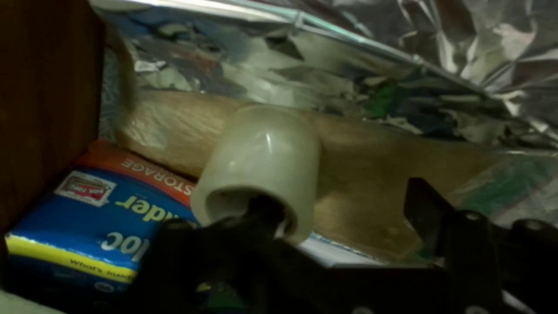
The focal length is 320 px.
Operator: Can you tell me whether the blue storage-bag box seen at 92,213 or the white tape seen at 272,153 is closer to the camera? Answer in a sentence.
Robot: In the comparison between the blue storage-bag box seen at 92,213 and the white tape seen at 272,153, the closer to the camera is the white tape.
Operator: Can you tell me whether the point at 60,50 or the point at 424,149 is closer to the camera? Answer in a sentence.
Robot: In the comparison between the point at 60,50 and the point at 424,149, the closer to the camera is the point at 60,50.
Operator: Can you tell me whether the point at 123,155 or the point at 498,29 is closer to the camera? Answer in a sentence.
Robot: In the comparison between the point at 123,155 and the point at 498,29, the closer to the camera is the point at 498,29.
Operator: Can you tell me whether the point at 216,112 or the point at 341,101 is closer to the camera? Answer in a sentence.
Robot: In the comparison between the point at 216,112 and the point at 341,101, the closer to the camera is the point at 341,101.
